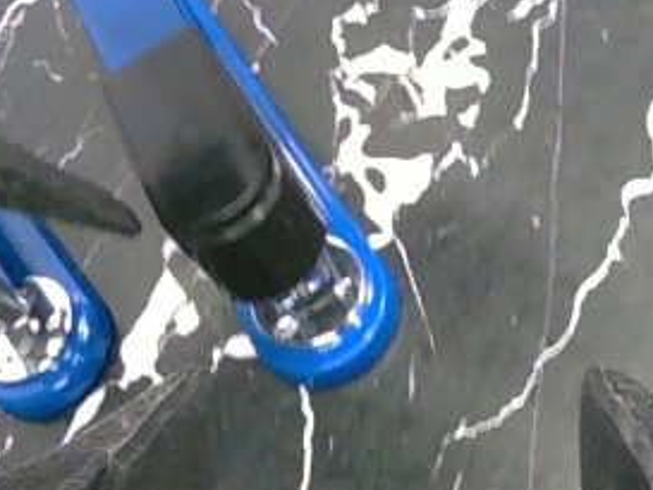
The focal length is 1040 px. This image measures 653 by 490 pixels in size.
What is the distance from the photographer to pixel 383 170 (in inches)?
10.51

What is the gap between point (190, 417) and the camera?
0.132m

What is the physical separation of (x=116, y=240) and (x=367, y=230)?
0.235 feet

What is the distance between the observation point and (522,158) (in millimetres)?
254

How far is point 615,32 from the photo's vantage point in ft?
0.857

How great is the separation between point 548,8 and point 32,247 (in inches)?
5.95

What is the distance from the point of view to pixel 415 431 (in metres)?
0.232

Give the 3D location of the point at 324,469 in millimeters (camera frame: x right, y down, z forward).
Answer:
(0, 51, 236)

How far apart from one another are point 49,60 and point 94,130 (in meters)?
0.035

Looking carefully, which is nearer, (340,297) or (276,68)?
(340,297)

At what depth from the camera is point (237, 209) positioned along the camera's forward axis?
20.0 cm

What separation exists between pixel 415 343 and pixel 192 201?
6.7cm

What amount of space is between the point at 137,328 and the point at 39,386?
2.7 centimetres

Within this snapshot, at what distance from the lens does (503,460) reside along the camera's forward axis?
0.728ft

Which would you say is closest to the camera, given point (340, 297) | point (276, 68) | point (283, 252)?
point (283, 252)

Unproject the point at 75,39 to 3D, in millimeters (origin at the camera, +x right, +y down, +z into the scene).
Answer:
(-75, -63, 329)

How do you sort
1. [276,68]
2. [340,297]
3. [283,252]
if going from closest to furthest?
[283,252] < [340,297] < [276,68]

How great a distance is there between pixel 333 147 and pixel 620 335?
0.306 ft

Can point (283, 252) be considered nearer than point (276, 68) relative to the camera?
Yes

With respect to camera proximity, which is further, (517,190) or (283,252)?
(517,190)

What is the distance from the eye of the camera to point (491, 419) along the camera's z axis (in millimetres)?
227

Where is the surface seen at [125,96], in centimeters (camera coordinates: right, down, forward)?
(-4.3, -3.2, 23.5)

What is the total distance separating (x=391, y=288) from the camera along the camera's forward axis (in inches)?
9.62
